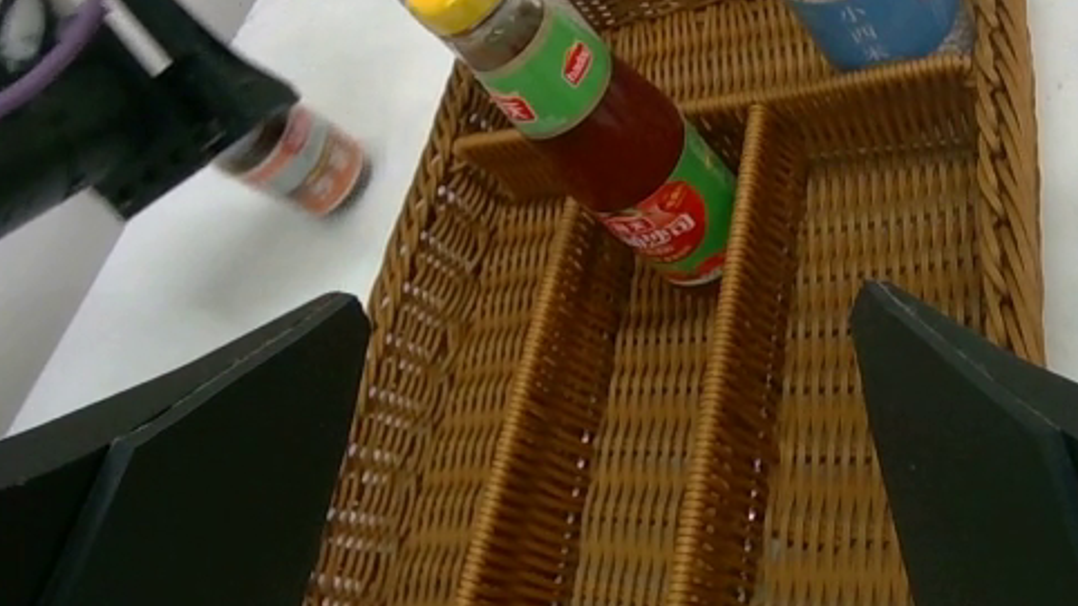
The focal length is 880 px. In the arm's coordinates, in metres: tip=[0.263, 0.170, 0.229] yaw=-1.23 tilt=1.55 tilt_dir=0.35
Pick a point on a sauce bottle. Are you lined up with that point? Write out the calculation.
Sauce bottle: pixel (625, 153)
Spot straight below the gripper: (939, 585)
Error right in the picture ≈ -0.052 m
Error up in the picture ≈ 0.127 m
Picture right, in the arm's axes = (cos(yaw), sin(yaw)) = (cos(-1.23), sin(-1.23)) = (0.334, -0.942)
Picture up, in the arm's axes = (-sin(yaw), cos(yaw)) = (0.942, 0.334)
Move = error right · picture right + error up · picture up = -0.052 · (0.334, -0.942) + 0.127 · (0.942, 0.334) = (0.102, 0.091) m
Goal = tip + move = (0.263, 0.170) + (0.102, 0.091) = (0.365, 0.261) m
Distance to move = √(0.102² + 0.091²) = 0.137 m
Lined up (within 0.02 m)? 0.137 ≥ 0.02, so no
